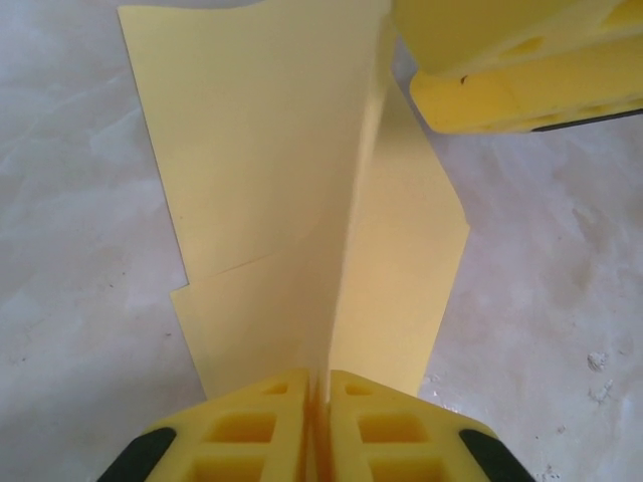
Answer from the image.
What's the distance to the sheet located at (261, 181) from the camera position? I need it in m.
0.122
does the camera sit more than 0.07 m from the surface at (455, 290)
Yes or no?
yes
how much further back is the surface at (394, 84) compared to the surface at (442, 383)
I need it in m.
0.039
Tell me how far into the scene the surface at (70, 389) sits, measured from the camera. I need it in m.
0.088
